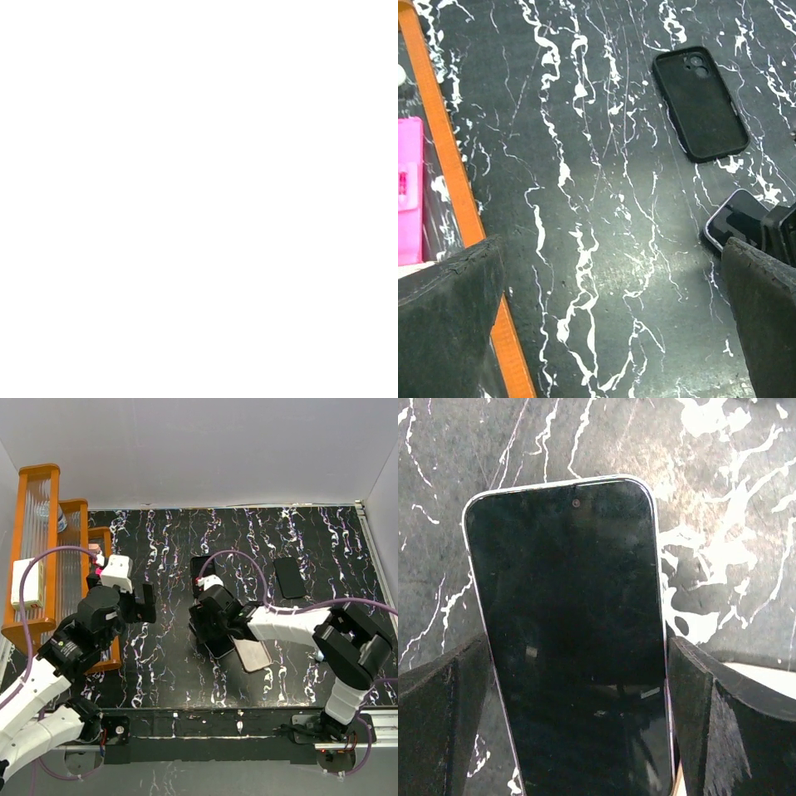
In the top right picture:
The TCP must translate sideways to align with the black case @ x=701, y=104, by 10.1 centimeters to the right.
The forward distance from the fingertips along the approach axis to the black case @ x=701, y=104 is 28.7 centimeters.
